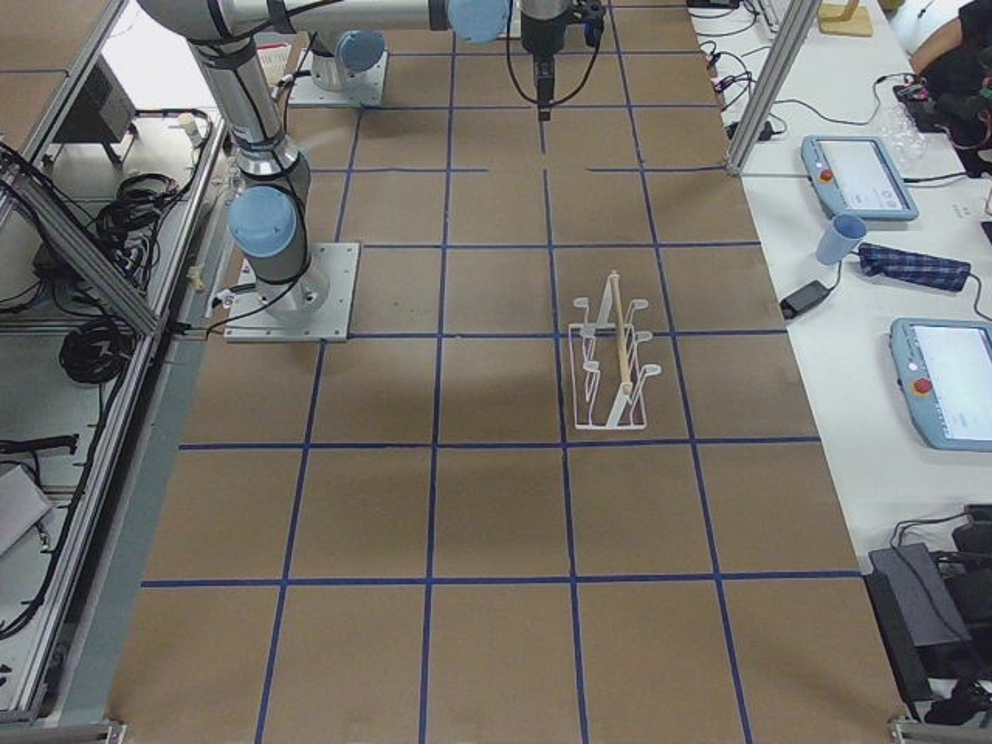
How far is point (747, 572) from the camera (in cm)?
95.0
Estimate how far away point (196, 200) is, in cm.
227.5
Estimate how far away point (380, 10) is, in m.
0.710
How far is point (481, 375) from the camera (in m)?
1.136
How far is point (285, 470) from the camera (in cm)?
104.2
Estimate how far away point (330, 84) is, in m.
1.541
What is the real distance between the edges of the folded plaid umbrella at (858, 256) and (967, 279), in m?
0.236
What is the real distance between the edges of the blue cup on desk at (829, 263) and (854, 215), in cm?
12.4
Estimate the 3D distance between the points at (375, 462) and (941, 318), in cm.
124.7
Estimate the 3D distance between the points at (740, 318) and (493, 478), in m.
0.619
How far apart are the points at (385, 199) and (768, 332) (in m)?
0.913
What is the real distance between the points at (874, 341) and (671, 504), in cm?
65.2
